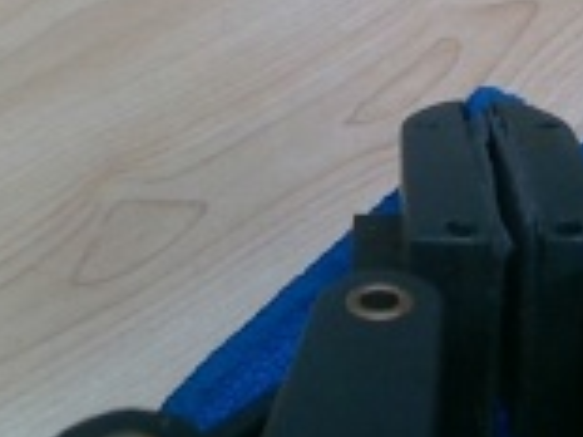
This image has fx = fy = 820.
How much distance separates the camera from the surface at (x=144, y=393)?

Approximately 17 centimeters.

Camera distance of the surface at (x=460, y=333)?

Approximately 8 centimeters.

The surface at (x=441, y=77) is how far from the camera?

Approximately 19 centimeters.

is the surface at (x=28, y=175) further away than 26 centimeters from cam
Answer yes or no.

No.

